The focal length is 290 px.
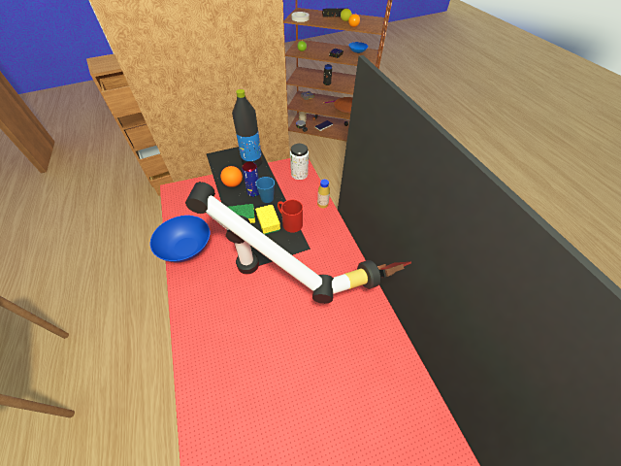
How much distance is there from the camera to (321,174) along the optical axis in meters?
2.222

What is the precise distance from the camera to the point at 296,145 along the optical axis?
1146 millimetres

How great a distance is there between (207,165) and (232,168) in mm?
504

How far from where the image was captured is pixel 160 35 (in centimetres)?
108.4

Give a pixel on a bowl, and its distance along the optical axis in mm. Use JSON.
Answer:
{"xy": [179, 239], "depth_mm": 1017}

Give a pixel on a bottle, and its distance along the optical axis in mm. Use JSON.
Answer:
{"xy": [246, 129], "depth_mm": 1110}

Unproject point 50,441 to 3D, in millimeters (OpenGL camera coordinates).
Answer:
(-1051, -843, -1192)

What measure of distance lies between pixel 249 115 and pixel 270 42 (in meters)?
0.396

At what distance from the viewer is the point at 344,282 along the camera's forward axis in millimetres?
778

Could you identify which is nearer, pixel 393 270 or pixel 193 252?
pixel 393 270

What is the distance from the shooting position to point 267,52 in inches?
49.33

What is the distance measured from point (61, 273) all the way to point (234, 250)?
1335 millimetres

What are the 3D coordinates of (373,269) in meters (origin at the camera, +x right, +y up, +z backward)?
(0.169, -0.098, -0.796)

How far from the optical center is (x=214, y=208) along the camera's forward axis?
71.4cm

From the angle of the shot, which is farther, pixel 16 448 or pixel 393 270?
pixel 16 448

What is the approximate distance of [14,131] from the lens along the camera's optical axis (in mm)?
1932

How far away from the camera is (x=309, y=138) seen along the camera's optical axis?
8.201ft

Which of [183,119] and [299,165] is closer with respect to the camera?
[299,165]

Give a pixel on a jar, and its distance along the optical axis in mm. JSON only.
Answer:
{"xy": [299, 161], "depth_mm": 1141}

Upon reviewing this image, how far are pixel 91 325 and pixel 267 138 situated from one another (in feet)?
4.293
